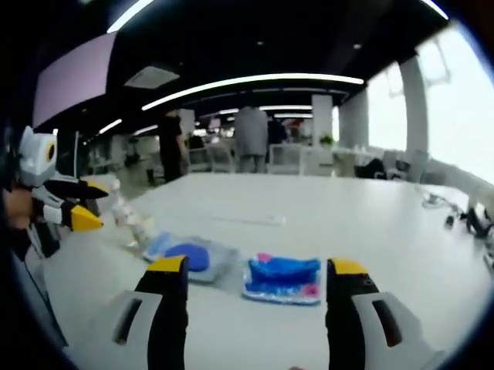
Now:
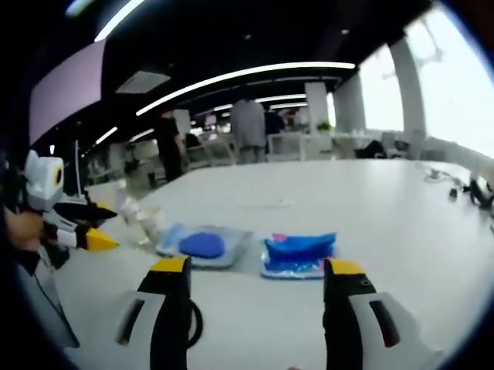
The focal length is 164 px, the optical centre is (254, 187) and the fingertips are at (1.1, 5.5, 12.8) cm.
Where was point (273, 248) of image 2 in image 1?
[256, 269]
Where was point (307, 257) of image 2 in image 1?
[290, 281]
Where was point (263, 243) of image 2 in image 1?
[247, 262]
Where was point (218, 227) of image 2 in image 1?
[205, 240]
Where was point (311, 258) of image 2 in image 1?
[293, 283]
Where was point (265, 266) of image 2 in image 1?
[247, 286]
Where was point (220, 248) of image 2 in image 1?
[205, 262]
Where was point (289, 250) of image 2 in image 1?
[272, 273]
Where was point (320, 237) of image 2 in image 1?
[305, 262]
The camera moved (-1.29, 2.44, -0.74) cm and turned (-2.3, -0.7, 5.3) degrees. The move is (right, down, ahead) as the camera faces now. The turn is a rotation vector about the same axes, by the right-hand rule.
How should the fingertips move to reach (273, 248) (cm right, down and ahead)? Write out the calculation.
In image 1: (256, 269)
Lens distortion: too large to triangulate
Depth by eye ≈ 26.0 cm
Right of the camera ≈ 3.2 cm
Down from the camera ≈ 10.2 cm
Offset = (right, down, depth) − fingertips = (3.2, 10.2, 26.0) − (1.1, 5.5, 12.8) = (2.1, 4.7, 13.2) cm
Would the fingertips close on that exact spot? no
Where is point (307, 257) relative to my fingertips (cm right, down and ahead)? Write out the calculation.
In image 1: (290, 281)
Lens distortion: too large to triangulate
Depth by eye ≈ 24.8 cm
Right of the camera ≈ 8.9 cm
Down from the camera ≈ 11.6 cm
Offset = (right, down, depth) − fingertips = (8.9, 11.6, 24.8) − (1.1, 5.5, 12.8) = (7.8, 6.1, 12.0) cm
Would the fingertips close on that exact spot? no
